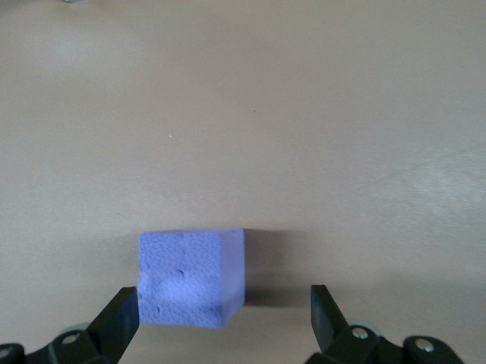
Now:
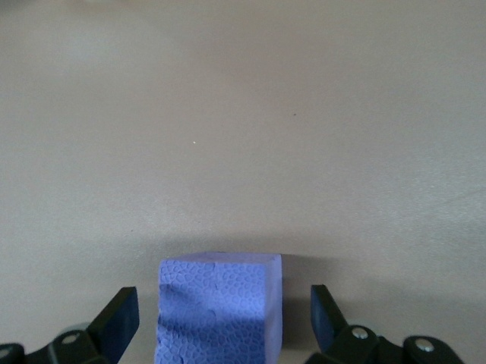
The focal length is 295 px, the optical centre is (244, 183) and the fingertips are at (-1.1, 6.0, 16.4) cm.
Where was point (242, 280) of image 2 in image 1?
[204, 246]
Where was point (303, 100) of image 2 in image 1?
[261, 98]
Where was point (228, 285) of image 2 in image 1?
[193, 250]
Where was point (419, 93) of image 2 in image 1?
[356, 92]
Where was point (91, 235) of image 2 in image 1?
[83, 218]
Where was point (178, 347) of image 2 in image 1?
[156, 300]
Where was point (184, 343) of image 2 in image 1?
[160, 296]
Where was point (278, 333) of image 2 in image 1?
[239, 292]
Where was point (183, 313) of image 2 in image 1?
[158, 274]
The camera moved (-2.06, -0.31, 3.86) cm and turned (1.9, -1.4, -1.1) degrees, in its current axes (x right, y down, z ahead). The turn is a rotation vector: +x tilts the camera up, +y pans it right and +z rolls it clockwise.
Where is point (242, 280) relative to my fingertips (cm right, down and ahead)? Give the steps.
Same point in image 1: (204, 246)
Lens distortion: small
Without the rotation = (204, 246) rotated by (-1.9, 1.4, 1.1) degrees = (210, 255)
Shift in x = 210 − 242 = -32 px
Pixels from centre = 210 − 244 = -34 px
Depth = (focal length × move right − pixels from centre × move ahead) ÷ shift = (295 × (-2.06) − (-34) × 3.86) ÷ (-32) = (-607.7 − (-131.24)) ÷ (-32) = -476.46 ÷ (-32) = 14.9 cm
Right of the camera = (x − centre x) × depth ÷ focal length = (242 − 244) × 14.9 ÷ 295 = -0.1 cm
Down from the camera = (y − centre y) × depth ÷ focal length = (280 − 183) × 14.9 ÷ 295 = 4.9 cm
Offset = (right, down, depth) − fingertips = (-0.1, 4.9, 14.9) − (-1.1, 6.0, 16.4) = (1.0, -1.1, -1.5) cm
Would closing now pinch that exact spot? maybe
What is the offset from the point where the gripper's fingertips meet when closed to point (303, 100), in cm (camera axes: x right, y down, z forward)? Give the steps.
Same point in image 1: (261, 98)
Lens distortion: small
Without the rotation = (261, 98) rotated by (-1.9, 1.4, 1.1) degrees = (270, 109)
Shift in x = 270 − 303 = -33 px
Pixels from centre = 270 − 244 = 26 px
Depth = (focal length × move right − pixels from centre × move ahead) ÷ shift = (295 × (-2.06) − 26 × 3.86) ÷ (-33) = (-607.7 − 100.36) ÷ (-33) = -708.06 ÷ (-33) = 21.5 cm
Right of the camera = (x − centre x) × depth ÷ focal length = (303 − 244) × 21.5 ÷ 295 = 4.3 cm
Down from the camera = (y − centre y) × depth ÷ focal length = (100 − 183) × 21.5 ÷ 295 = -6.0 cm
Offset = (right, down, depth) − fingertips = (4.3, -6.0, 21.5) − (-1.1, 6.0, 16.4) = (5.4, -12.0, 5.1) cm
Would closing now pinch that exact spot? no
